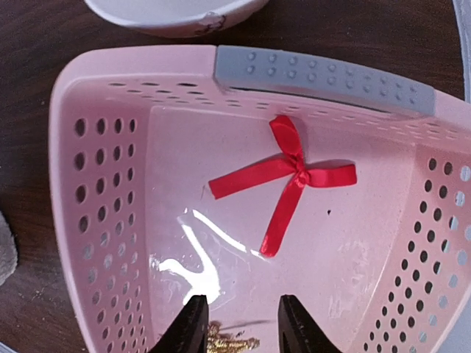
1. From the point of view of a person staring straight into this camera, is the white bowl seen at <154, 18> toward their left or right?
right
2. If you pull the white bowl seen at <154, 18> toward the centre of the photo, on which side of it are you, left or right?
right
